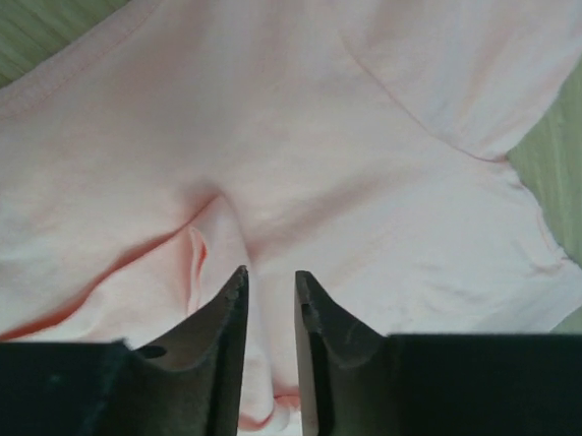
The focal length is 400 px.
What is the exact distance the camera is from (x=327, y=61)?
173mm

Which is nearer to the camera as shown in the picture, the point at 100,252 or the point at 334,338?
the point at 334,338

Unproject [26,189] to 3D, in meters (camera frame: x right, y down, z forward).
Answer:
(-0.100, -0.011, 0.149)

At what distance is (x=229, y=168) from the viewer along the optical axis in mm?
183

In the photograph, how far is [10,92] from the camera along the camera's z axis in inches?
5.10

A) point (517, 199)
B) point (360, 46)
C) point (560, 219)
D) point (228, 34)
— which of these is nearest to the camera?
point (228, 34)

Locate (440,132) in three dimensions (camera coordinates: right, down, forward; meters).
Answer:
(0.085, -0.049, 0.230)

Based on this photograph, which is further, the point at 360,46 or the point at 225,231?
the point at 225,231

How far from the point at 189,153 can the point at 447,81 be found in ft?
0.46

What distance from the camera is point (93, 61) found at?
135mm

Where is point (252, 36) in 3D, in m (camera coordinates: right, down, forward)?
(-0.015, -0.070, 0.154)

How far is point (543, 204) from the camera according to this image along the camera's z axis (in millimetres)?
342

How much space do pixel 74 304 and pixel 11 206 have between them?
60mm

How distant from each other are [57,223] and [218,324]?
0.360 feet

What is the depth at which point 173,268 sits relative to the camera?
7.90 inches

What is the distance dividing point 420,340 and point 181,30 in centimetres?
14.1

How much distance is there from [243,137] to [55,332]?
0.13m

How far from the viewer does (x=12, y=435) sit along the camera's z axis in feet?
0.09

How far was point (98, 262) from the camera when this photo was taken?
18.1 cm

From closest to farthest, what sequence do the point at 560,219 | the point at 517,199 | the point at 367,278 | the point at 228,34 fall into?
the point at 228,34, the point at 367,278, the point at 517,199, the point at 560,219

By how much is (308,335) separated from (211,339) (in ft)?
0.08

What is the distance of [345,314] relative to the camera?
9.8cm

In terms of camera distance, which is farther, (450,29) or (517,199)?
(517,199)
